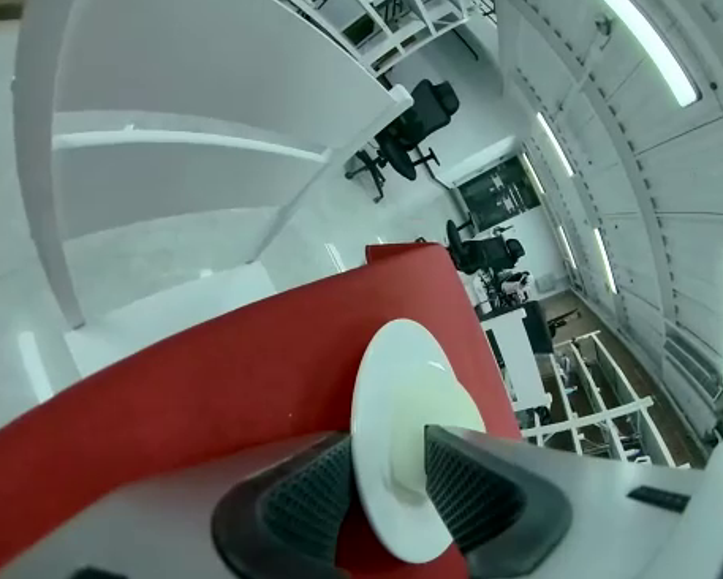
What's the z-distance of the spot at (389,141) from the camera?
It's 1.838m away.
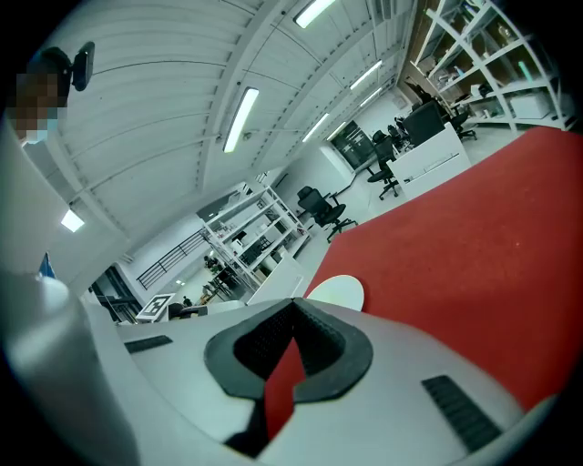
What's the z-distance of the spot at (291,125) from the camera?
It's 3.193m away.
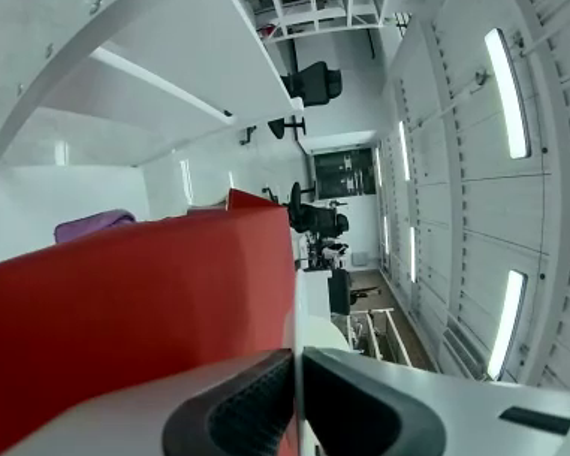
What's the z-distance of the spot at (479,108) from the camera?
It's 1.997m away.
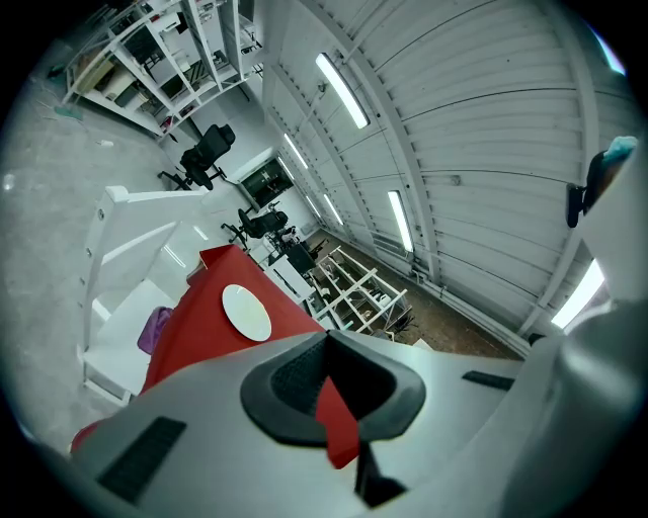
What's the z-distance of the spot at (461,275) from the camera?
It's 2.153m away.
